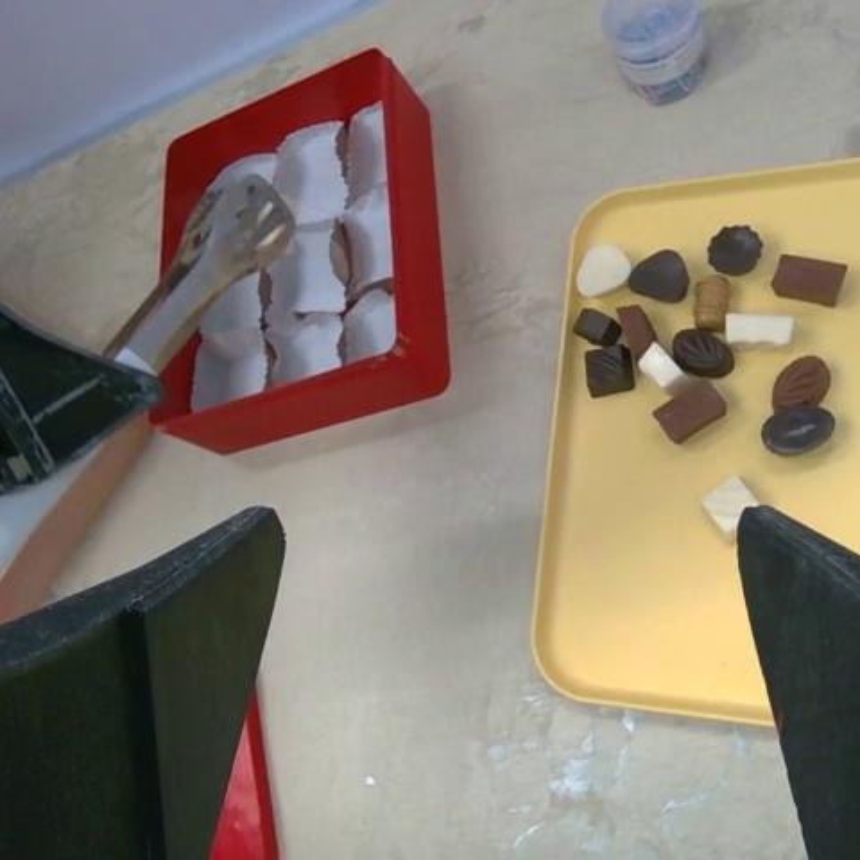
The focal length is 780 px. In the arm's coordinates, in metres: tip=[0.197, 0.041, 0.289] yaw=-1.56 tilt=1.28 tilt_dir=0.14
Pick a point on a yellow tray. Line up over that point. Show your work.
Yellow tray: at (642, 622)
Spot straight below the gripper: (729, 650)
Gap right in the image ≈ -0.045 m
Gap up in the image ≈ 0.016 m
Image right, in the arm's axes = (cos(yaw), sin(yaw)) = (cos(-1.56), sin(-1.56)) = (0.011, -1.000)
Image up, in the arm's axes = (-sin(yaw), cos(yaw)) = (1.000, 0.011)
Move = gap right · image right + gap up · image up = -0.045 · (0.011, -1.000) + 0.016 · (1.000, 0.011) = (0.016, 0.045) m
Target = tip + move = (0.197, 0.041) + (0.016, 0.045) = (0.213, 0.086) m
Length of the move = √(0.016² + 0.045²) = 0.048 m
Already lined up (within 0.02 m)? 0.048 ≥ 0.02, so no
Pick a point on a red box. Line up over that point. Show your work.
Red box: at (398, 377)
Spot straight below the gripper: (729, 650)
Gap right in the image ≈ -0.177 m
Gap up in the image ≈ 0.167 m
Image right, in the arm's axes = (cos(yaw), sin(yaw)) = (cos(-1.56), sin(-1.56)) = (0.011, -1.000)
Image up, in the arm's axes = (-sin(yaw), cos(yaw)) = (1.000, 0.011)
Move = gap right · image right + gap up · image up = -0.177 · (0.011, -1.000) + 0.167 · (1.000, 0.011) = (0.165, 0.179) m
Target = tip + move = (0.197, 0.041) + (0.165, 0.179) = (0.362, 0.220) m
Length of the move = √(0.165² + 0.179²) = 0.243 m
Already lined up (within 0.02 m)? 0.243 ≥ 0.02, so no
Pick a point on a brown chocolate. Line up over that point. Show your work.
Brown chocolate: at (810, 278)
Spot straight below the gripper: (729, 650)
Gap right in the image ≈ 0.064 m
Gap up in the image ≈ 0.189 m
Image right, in the arm's axes = (cos(yaw), sin(yaw)) = (cos(-1.56), sin(-1.56)) = (0.011, -1.000)
Image up, in the arm's axes = (-sin(yaw), cos(yaw)) = (1.000, 0.011)
Move = gap right · image right + gap up · image up = 0.064 · (0.011, -1.000) + 0.189 · (1.000, 0.011) = (0.190, -0.062) m
Target = tip + move = (0.197, 0.041) + (0.190, -0.062) = (0.387, -0.021) m
Length of the move = √(0.190² + (-0.062)²) = 0.200 m
Already lined up (within 0.02 m)? 0.200 ≥ 0.02, so no
